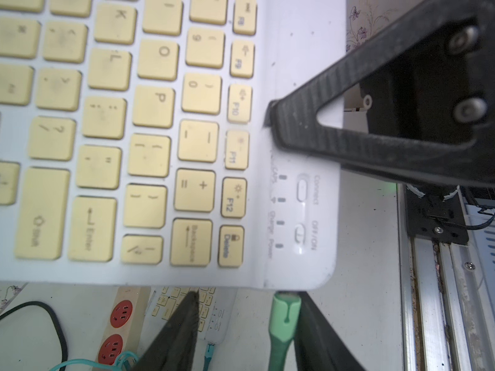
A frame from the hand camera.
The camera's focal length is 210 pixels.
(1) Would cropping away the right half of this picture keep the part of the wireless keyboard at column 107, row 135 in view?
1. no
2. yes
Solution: 2
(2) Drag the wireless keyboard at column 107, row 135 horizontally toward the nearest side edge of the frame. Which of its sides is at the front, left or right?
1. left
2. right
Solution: 1
